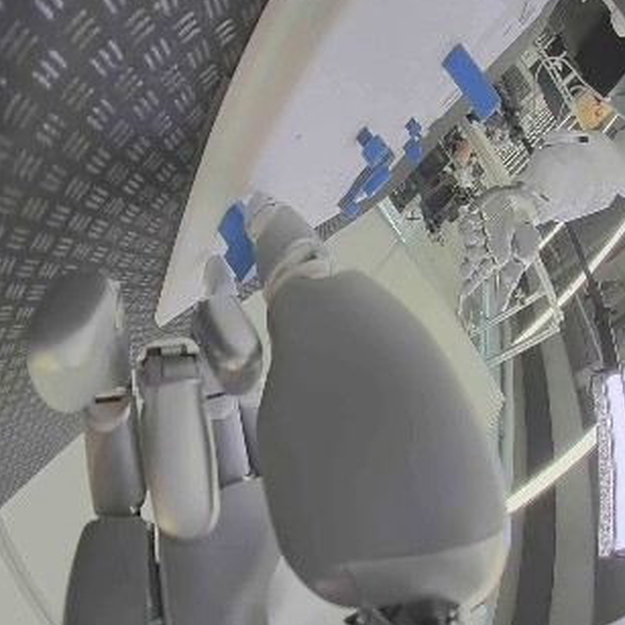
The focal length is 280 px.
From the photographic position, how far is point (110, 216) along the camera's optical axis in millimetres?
72

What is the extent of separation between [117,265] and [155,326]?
96 millimetres

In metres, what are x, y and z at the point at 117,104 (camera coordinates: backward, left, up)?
(-0.047, 0.045, 0.039)

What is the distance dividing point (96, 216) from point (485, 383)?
5.228 ft

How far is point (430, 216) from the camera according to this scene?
74.54 inches

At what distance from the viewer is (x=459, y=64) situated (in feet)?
0.403

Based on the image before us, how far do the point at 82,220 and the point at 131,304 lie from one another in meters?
0.073

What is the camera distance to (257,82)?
0.224ft

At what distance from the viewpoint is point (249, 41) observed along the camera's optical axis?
6.3 centimetres

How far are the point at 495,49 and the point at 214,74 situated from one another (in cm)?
33.0

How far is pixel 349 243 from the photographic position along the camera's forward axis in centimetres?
139.0

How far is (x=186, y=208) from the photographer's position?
10.3 cm

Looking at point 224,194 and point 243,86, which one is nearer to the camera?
point 243,86

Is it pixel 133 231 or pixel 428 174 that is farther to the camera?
pixel 428 174

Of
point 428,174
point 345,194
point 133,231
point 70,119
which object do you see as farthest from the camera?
point 428,174

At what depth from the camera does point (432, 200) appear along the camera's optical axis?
6.033 feet

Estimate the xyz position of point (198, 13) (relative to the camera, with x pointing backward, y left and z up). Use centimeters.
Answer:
(-4.5, 2.5, 5.5)

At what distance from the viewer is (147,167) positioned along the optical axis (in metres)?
0.071

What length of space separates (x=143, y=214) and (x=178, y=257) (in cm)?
3.8

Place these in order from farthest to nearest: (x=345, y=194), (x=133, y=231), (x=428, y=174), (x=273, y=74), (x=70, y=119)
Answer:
(x=428, y=174), (x=345, y=194), (x=133, y=231), (x=273, y=74), (x=70, y=119)

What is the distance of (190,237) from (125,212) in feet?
0.131

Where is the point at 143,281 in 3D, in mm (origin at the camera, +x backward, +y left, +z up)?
(-121, 84, 12)

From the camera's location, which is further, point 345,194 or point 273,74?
point 345,194
